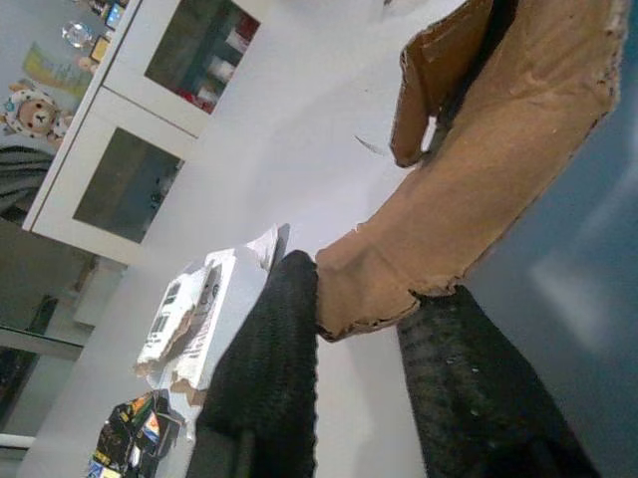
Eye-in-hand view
[request] For point (490, 62) and point (214, 376), whose distance to the camera is larger?
[reply] point (490, 62)
[request] Farther one, point (617, 377) or point (521, 368)?
[reply] point (617, 377)
[request] What is the distance between point (599, 73) and point (475, 186), measured point to point (cm)?
[reply] 2.5
[request] the depth at point (450, 64) (cm)?
[reply] 10.2
[request] Tell me the distance between the camera and point (475, 186). Give it in cm.
[reply] 7.5
